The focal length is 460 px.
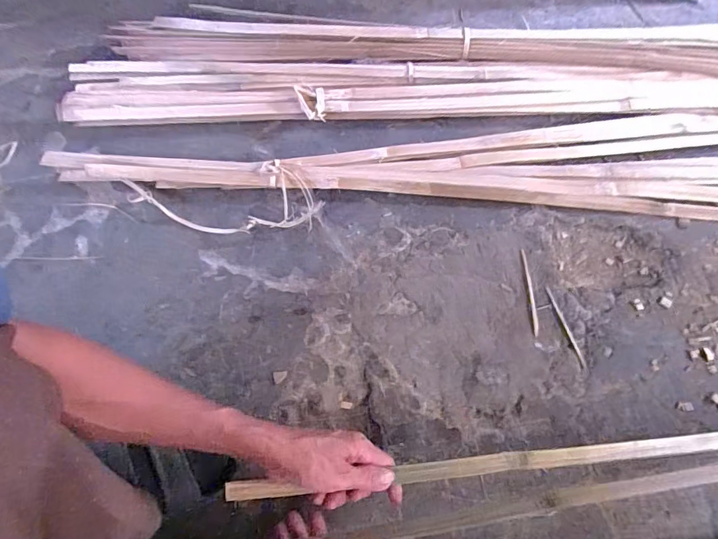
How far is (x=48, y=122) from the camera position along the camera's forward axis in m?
0.777

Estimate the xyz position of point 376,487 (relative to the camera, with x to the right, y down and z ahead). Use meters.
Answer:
(0.018, 0.214, 0.453)

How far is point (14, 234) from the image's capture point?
67.9 cm

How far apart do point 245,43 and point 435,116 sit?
1.145 feet

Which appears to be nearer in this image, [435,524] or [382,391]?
[435,524]

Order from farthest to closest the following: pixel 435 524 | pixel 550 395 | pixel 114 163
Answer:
1. pixel 114 163
2. pixel 550 395
3. pixel 435 524

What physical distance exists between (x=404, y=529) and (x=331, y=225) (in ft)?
1.289

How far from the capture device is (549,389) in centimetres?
55.5

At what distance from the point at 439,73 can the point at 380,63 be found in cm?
10.4

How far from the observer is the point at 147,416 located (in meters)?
0.399

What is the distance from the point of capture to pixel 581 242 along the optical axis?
65.6cm

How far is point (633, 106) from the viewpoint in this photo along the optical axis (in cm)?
71.9

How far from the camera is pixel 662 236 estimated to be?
2.118ft

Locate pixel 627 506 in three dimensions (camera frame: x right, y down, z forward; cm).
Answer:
(29.0, 25.6, 49.6)

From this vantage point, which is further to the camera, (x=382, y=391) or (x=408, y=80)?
(x=408, y=80)

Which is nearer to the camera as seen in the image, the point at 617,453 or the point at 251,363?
the point at 617,453

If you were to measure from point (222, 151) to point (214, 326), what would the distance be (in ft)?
0.989

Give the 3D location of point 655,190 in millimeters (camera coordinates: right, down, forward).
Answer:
(430, -115, 659)

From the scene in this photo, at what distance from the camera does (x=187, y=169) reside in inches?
26.56

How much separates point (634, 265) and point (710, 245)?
10.6 centimetres

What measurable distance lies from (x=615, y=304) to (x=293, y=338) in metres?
0.425

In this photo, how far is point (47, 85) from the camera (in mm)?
815

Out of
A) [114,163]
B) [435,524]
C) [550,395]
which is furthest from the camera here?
[114,163]
